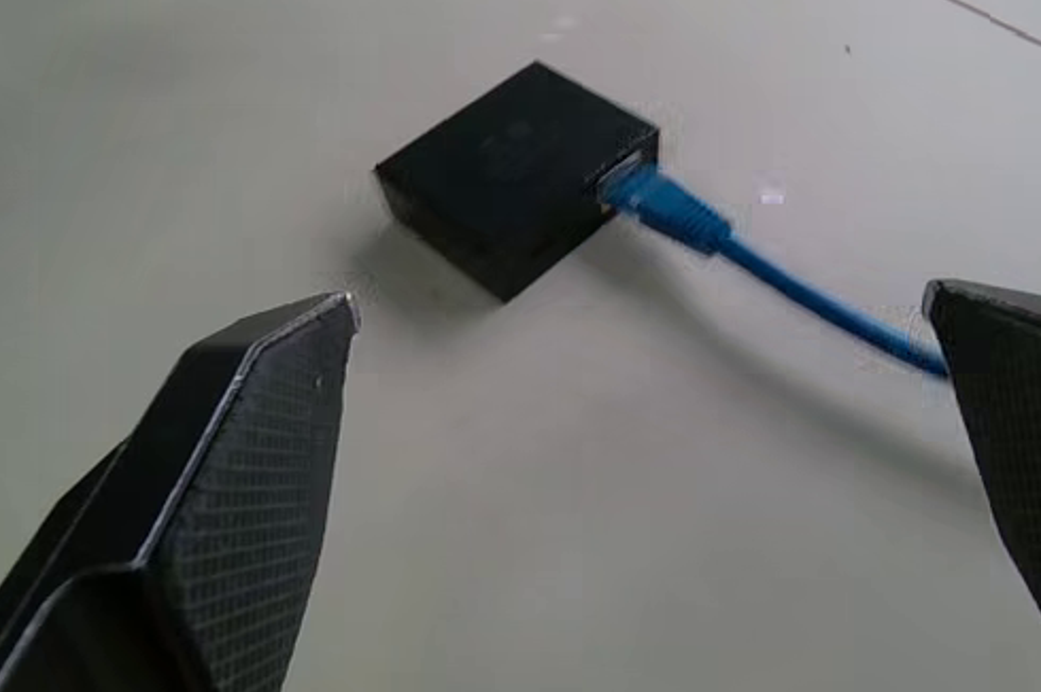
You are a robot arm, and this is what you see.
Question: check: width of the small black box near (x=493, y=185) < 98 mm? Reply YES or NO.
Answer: YES.

